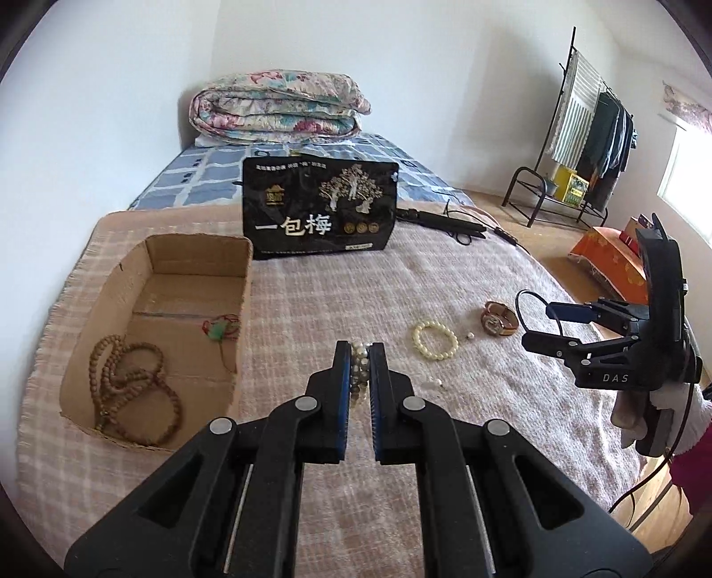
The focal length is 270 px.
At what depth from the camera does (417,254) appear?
0.470m

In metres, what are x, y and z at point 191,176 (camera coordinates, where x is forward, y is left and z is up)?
(0.650, 0.483, 0.301)

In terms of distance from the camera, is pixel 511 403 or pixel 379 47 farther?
pixel 379 47

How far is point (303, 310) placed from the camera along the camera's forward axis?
33.1 centimetres

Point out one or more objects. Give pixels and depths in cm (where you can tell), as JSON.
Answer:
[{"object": "box", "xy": [243, 285]}, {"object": "white pearl necklace", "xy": [359, 361]}, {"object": "green pendant", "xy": [219, 328], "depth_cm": 27.4}]

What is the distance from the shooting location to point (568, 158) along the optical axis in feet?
4.928

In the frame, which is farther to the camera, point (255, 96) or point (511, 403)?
point (255, 96)

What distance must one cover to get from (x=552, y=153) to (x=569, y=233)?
2.690 feet

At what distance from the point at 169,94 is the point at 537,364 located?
3.959ft

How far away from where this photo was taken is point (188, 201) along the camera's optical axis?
0.521m

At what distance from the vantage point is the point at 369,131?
1503 mm

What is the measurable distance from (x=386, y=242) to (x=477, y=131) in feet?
5.838

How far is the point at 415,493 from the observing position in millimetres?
183

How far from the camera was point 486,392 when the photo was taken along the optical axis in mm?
274

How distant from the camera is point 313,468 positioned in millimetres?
192

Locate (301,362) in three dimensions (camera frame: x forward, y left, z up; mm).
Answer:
(274, 59, -85)

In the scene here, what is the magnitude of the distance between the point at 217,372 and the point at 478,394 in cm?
28.1

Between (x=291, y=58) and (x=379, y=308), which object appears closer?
(x=379, y=308)
